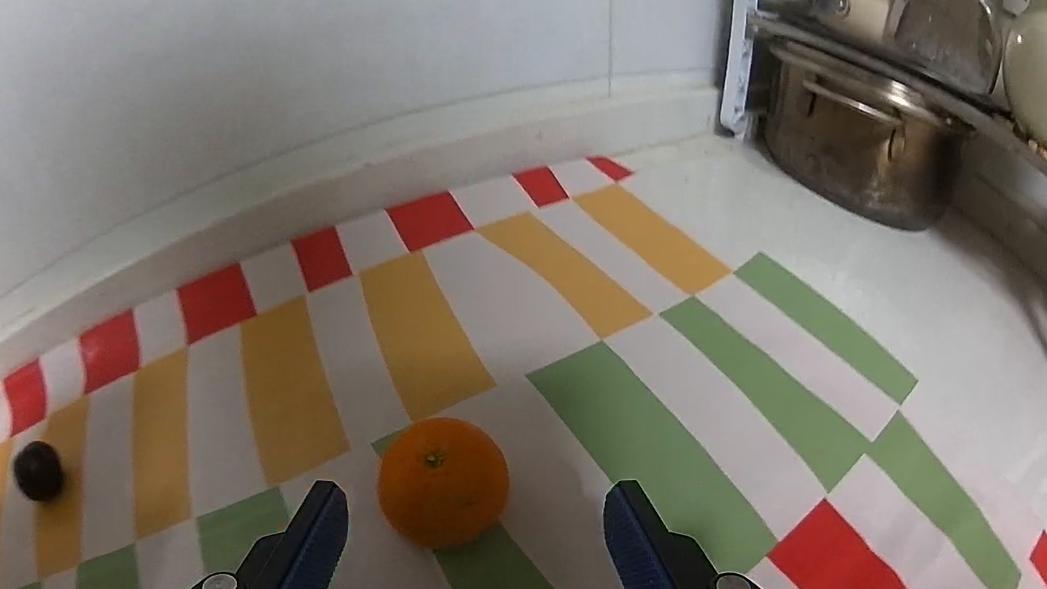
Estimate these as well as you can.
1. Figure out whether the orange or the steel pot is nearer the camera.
orange
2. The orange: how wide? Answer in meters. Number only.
0.041
